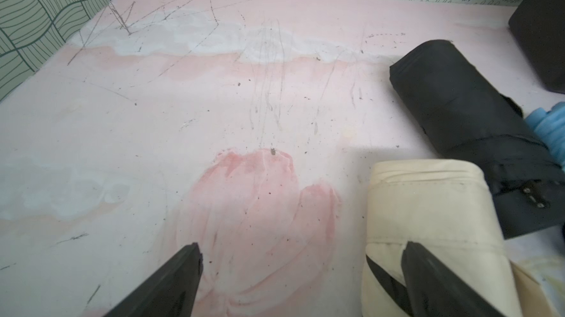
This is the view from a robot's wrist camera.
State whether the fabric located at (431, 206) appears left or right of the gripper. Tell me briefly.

Right for the fabric located at (431, 206).

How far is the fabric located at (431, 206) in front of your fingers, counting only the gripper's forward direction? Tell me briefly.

2.1 centimeters forward.

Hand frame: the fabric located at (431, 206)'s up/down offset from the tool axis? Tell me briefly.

Roughly 0.8 centimeters up.

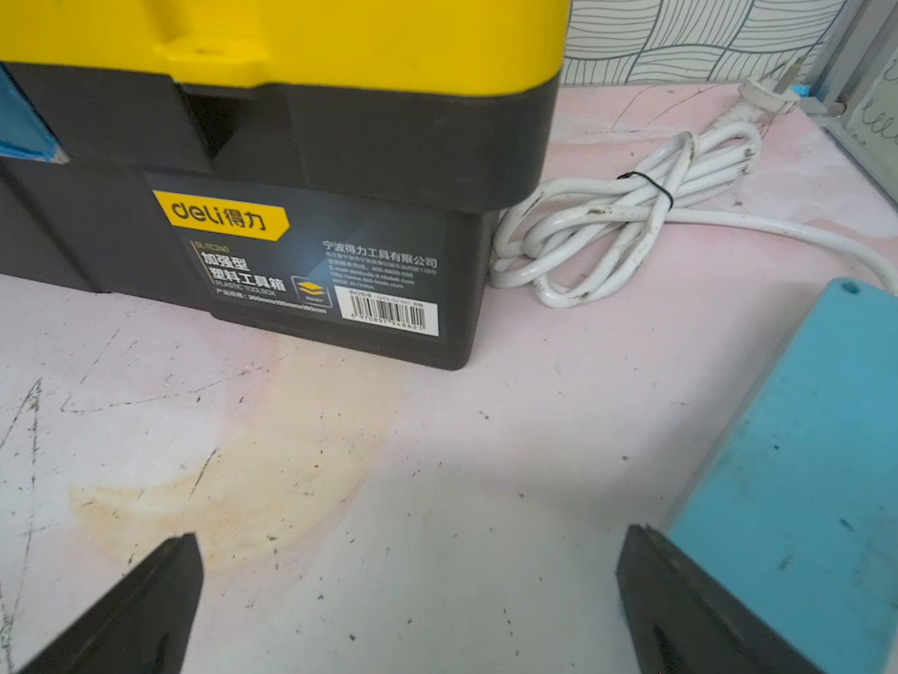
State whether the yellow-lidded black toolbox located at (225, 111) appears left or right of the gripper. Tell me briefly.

Left for the yellow-lidded black toolbox.

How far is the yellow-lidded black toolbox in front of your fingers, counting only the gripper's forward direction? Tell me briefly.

6.4 centimeters forward.

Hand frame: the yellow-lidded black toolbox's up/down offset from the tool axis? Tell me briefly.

Roughly 7.6 centimeters up.

